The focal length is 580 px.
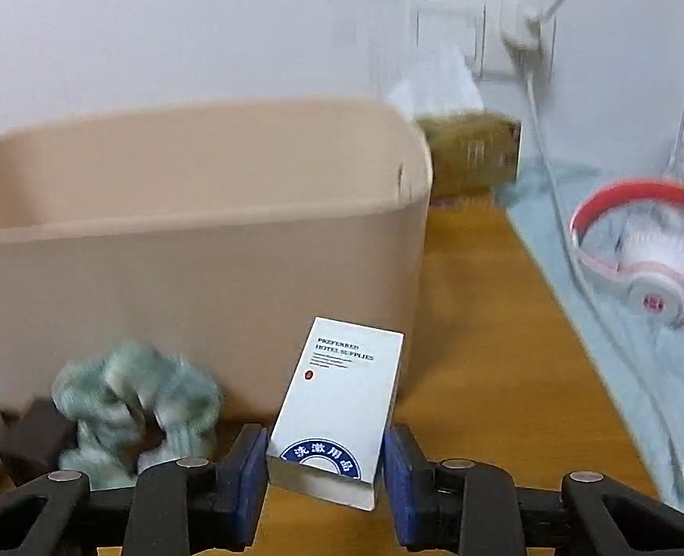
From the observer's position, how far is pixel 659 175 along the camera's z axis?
0.690 metres

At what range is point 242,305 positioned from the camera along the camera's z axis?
234 millimetres

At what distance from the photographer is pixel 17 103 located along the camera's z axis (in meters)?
0.640

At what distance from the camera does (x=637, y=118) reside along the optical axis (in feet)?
2.145

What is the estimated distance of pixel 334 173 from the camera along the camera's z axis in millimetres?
403

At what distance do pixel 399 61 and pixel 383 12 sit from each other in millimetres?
60

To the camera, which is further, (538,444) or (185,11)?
(185,11)

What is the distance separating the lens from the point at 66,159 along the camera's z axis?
0.391 m

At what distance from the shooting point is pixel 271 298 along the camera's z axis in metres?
0.233

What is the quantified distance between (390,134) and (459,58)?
0.890 ft

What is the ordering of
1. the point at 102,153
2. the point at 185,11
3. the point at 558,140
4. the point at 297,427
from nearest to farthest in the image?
the point at 297,427, the point at 102,153, the point at 185,11, the point at 558,140

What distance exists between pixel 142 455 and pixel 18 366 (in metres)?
0.077

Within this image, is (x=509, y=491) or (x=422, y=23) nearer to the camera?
(x=509, y=491)

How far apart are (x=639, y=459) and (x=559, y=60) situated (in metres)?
0.520

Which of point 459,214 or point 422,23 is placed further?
point 422,23

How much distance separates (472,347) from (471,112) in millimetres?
294

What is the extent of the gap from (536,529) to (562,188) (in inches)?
23.70

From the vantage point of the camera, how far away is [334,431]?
13.8cm

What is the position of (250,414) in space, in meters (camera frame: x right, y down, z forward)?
(-0.044, 0.066, 0.274)

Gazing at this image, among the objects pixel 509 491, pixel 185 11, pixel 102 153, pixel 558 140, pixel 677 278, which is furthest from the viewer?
pixel 558 140

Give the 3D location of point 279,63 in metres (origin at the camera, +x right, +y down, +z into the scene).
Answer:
(-0.070, -0.245, 0.631)

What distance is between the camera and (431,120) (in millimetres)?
521

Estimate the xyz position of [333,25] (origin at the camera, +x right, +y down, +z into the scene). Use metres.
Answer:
(-0.008, -0.282, 0.610)
